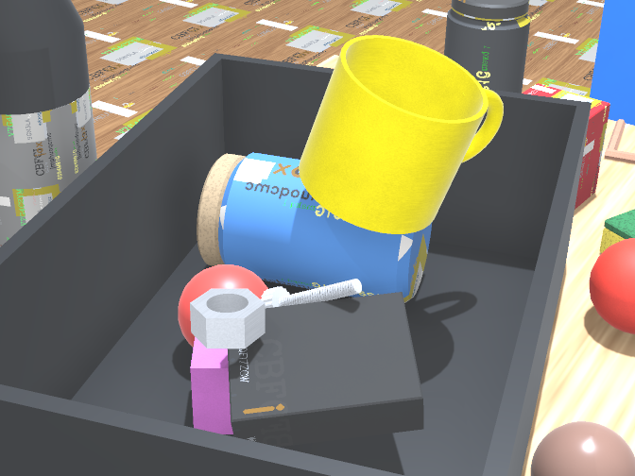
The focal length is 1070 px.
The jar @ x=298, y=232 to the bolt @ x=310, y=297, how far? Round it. 4 inches
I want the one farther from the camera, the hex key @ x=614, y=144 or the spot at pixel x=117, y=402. The hex key @ x=614, y=144
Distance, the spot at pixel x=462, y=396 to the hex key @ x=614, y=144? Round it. 14 inches
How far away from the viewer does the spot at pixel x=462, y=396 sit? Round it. 24 inches
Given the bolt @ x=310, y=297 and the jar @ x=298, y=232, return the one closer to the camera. The bolt
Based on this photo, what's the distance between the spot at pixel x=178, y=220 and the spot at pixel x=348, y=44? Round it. 7 inches
